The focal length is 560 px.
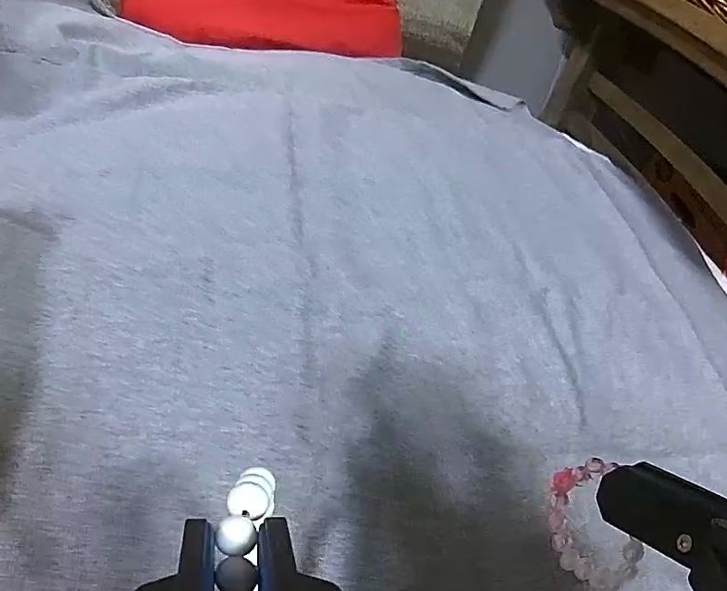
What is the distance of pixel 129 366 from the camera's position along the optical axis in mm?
236

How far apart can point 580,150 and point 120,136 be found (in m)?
0.502

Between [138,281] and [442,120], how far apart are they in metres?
0.386

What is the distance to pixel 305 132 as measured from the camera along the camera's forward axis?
17.49 inches

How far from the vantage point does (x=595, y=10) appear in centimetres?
92.9

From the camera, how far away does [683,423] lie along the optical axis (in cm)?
32.9

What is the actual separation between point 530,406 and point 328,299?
0.123 m

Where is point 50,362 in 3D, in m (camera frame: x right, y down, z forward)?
(-0.144, 0.028, 0.227)

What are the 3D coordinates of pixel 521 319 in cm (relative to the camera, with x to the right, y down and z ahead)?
(10.0, 1.2, 33.9)

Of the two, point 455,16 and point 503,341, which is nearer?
point 503,341

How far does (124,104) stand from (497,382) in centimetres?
36.9

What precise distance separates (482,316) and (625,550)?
0.180 metres

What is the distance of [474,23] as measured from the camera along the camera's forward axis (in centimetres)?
94.3

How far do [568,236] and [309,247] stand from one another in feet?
0.772

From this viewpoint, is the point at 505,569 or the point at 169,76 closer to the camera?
the point at 505,569

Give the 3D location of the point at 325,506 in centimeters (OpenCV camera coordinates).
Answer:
(-1.3, 8.4, 21.1)

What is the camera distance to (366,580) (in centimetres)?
19.3

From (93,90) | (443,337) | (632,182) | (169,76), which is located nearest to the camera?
(443,337)

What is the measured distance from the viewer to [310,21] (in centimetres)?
69.9

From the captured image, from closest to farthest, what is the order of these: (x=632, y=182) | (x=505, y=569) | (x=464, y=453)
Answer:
1. (x=505, y=569)
2. (x=464, y=453)
3. (x=632, y=182)

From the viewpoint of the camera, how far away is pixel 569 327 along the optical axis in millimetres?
353

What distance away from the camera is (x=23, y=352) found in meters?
0.226

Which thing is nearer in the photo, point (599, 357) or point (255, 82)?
point (599, 357)
